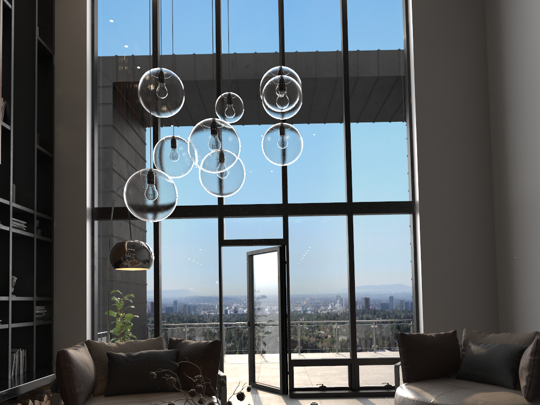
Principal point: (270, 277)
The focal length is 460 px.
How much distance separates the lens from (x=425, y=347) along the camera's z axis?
4675 mm

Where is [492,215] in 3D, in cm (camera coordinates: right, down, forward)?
(285, -80, 592)

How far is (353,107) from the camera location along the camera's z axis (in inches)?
247

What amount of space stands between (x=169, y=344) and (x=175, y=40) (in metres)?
4.29

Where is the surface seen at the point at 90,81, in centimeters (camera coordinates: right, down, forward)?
(-240, -263, 619)

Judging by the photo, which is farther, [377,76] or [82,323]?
[377,76]

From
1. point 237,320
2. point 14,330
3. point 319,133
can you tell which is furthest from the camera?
point 237,320

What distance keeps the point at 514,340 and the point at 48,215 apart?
559 centimetres

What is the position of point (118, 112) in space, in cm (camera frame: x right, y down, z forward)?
(-206, -225, 629)

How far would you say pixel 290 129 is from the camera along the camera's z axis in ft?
8.44

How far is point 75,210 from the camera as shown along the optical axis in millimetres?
5955

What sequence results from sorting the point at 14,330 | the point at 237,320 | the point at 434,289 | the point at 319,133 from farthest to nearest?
1. the point at 237,320
2. the point at 319,133
3. the point at 434,289
4. the point at 14,330

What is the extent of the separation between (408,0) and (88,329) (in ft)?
19.9

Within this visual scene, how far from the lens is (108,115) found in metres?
6.29

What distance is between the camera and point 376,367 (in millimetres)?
6074

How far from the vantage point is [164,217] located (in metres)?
2.09

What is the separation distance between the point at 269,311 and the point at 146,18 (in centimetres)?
438

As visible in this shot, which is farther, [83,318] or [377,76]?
[377,76]

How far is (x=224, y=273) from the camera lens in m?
23.8

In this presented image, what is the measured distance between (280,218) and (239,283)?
1756 centimetres

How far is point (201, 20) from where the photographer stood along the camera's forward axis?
20.8 feet

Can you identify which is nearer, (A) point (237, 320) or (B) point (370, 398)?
(B) point (370, 398)

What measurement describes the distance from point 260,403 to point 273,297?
147 cm
